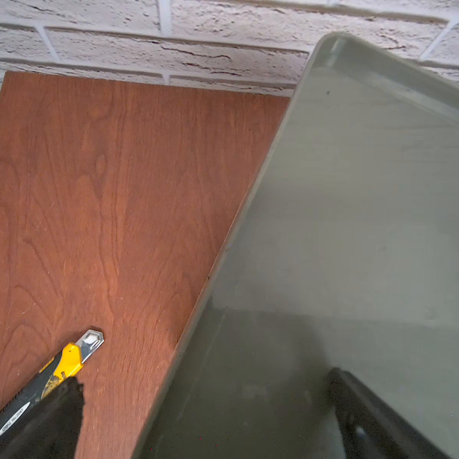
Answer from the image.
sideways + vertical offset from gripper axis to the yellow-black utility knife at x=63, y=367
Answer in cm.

Left: 15.2cm and down: 14.8cm.

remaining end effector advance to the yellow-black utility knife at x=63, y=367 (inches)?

4.7in.

